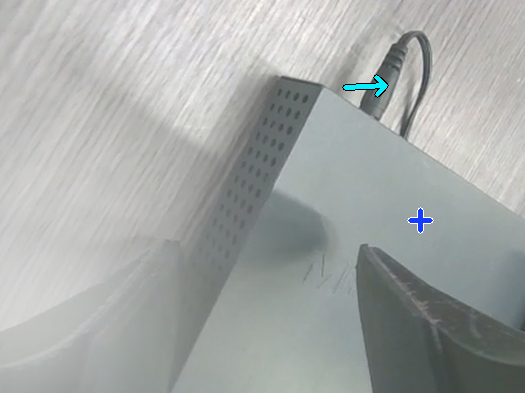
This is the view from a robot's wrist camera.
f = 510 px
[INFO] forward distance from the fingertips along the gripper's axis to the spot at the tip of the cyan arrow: 1.8in
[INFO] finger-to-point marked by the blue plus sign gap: 2.3in
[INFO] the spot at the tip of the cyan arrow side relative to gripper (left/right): right
